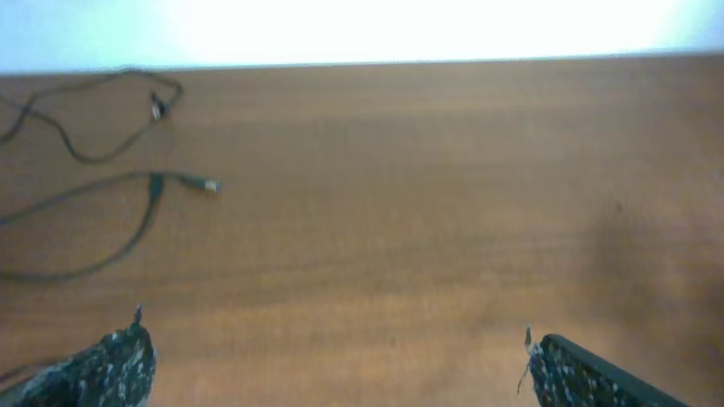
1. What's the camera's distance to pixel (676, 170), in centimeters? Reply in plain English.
In camera coordinates, pixel (676, 170) has a depth of 52.5 cm.
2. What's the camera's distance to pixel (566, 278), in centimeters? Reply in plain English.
In camera coordinates, pixel (566, 278) has a depth of 40.2 cm.
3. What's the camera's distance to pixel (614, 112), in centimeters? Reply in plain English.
In camera coordinates, pixel (614, 112) has a depth of 60.4 cm.
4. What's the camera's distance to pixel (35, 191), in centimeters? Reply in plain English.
In camera coordinates, pixel (35, 191) has a depth of 43.5 cm.
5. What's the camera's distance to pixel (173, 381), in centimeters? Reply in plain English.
In camera coordinates, pixel (173, 381) has a depth of 31.2 cm.
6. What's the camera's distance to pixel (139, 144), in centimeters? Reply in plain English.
In camera coordinates, pixel (139, 144) has a depth of 49.7 cm.
